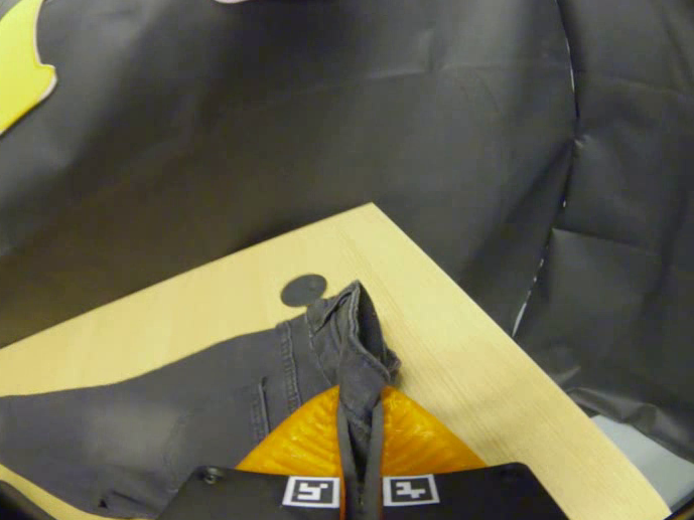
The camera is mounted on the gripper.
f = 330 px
**Question:** What's the depth of the surface at column 425, row 136 in this frame (m)?
**Answer:** 0.43

**Question:** Of the surface at column 519, row 30 and the surface at column 531, row 102, which sits deeper in the scene?
**Answer:** surface at column 531, row 102

**Question:** Quick check: how far is the surface at column 425, row 136 from the surface at column 519, row 30 (m)?
**Answer:** 0.27

**Question:** How far does the surface at column 338, row 404 lie from the point of view of this shot (m)?
**Answer:** 0.12

**Question:** Of the surface at column 133, row 334 and the surface at column 395, row 302, which one is farther from the camera?
**Answer:** surface at column 133, row 334

**Question:** Estimate the distance from the camera to the surface at column 323, row 26. Give it in m.
**Answer:** 0.30

**Question:** What's the length of the vector from the surface at column 133, row 334 to the surface at column 531, row 102 (m)?
**Answer:** 0.73

